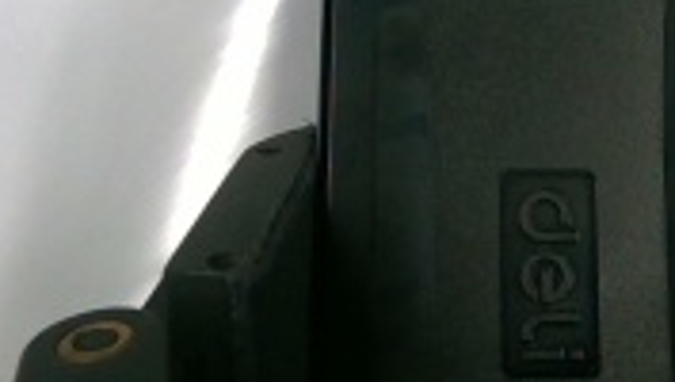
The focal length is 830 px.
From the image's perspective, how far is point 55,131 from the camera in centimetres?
13.5

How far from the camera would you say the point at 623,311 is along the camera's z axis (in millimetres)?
76

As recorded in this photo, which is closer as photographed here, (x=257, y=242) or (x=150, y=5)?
(x=257, y=242)

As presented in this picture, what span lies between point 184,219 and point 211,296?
0.062 meters

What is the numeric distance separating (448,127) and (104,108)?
7.0 centimetres

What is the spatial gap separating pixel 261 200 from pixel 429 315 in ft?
0.063

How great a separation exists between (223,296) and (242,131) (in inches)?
2.49

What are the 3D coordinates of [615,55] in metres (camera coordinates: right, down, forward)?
(0.028, -0.013, 0.079)

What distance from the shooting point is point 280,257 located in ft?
0.244

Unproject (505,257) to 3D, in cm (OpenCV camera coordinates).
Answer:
(1.6, 0.6, 7.9)

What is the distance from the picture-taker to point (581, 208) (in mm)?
78

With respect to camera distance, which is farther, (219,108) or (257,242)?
(219,108)

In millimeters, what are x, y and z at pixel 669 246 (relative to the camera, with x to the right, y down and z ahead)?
(32, 5, 76)

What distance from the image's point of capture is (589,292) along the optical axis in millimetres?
77

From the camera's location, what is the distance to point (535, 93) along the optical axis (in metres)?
0.080

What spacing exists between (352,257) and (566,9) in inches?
1.28

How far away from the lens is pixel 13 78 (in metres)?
0.138

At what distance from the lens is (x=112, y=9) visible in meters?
0.135

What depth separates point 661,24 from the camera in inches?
3.08

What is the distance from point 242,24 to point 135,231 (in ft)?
0.114
